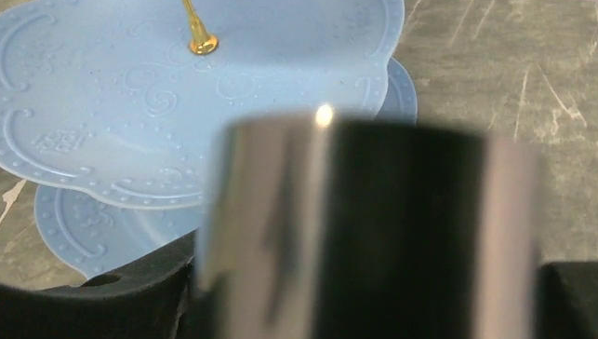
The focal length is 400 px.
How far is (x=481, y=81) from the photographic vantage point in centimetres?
32.1

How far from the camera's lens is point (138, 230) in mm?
271

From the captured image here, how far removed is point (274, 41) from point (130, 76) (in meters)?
0.073

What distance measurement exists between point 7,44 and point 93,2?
48 mm

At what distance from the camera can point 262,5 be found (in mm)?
222

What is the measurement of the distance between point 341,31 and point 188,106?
8.4 cm

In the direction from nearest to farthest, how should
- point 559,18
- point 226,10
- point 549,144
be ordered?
point 226,10
point 549,144
point 559,18

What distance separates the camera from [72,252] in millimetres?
255

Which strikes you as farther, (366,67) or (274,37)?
(274,37)

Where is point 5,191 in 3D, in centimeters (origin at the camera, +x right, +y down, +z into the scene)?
(-20.4, 1.5, 29.8)

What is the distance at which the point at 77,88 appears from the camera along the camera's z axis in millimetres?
198

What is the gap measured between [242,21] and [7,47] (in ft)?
0.363

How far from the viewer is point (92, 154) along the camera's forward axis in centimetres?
17.8

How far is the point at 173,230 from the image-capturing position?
270 millimetres

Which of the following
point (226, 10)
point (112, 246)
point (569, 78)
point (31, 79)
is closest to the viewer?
point (31, 79)

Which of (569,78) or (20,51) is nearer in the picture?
(20,51)

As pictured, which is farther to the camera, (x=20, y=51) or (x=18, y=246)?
(x=18, y=246)

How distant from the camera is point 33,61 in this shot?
20.0 cm

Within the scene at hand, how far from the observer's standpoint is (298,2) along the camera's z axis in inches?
8.68

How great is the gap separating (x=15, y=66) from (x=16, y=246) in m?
0.137

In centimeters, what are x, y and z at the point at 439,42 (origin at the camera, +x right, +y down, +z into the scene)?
(12.4, -11.2, 34.4)

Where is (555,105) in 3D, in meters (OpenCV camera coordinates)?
(0.207, -0.051, 0.306)

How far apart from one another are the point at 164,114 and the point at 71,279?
14.4cm
